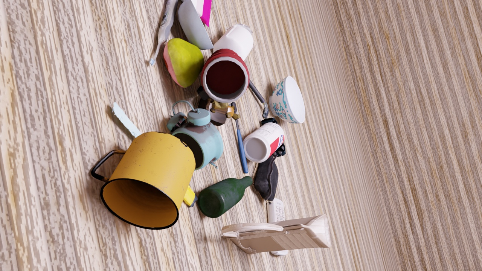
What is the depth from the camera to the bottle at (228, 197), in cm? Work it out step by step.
Edges: (201, 211), (250, 176)
Real span parallel to the image plane ≈ 11.9 cm
Span in pixels = √((250 - 201)² + (211 - 176)²) = 60 px
Focal length ≈ 350 px
Depth = focal length × real span / span in pixels = 350 × 11.9 / 60 = 69.4 cm
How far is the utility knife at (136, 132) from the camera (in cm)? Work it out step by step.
Edges: (114, 102), (194, 203)
Real span parallel to the image plane ≈ 20.3 cm
Span in pixels = √((194 - 114)² + (203 - 102)²) = 129 px
Depth = focal length × real span / span in pixels = 350 × 20.3 / 129 = 55.1 cm
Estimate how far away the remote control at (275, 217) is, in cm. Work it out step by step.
Edges: (275, 198), (279, 255)
Real span parallel to the image plane ≈ 14.2 cm
Span in pixels = √((279 - 275)² + (255 - 198)²) = 57 px
Depth = focal length × real span / span in pixels = 350 × 14.2 / 57 = 87.2 cm
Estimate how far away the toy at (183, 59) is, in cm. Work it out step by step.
Edges: (183, 40), (183, 87)
Real span parallel to the image plane ≈ 8.9 cm
Span in pixels = 87 - 40 = 47 px
Depth = focal length × real span / span in pixels = 350 × 8.9 / 47 = 66.3 cm
